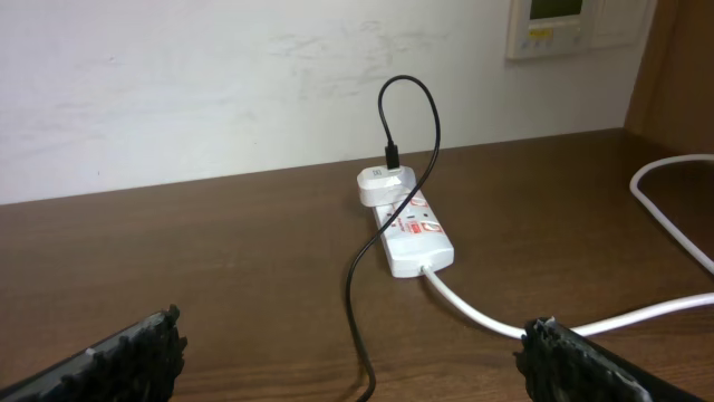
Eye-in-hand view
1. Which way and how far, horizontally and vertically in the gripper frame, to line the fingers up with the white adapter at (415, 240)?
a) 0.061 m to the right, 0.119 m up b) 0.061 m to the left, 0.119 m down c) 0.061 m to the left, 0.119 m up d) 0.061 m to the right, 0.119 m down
d
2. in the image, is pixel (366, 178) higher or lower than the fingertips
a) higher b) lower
a
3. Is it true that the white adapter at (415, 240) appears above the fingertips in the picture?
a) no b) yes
b
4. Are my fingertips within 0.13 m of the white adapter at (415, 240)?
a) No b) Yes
a
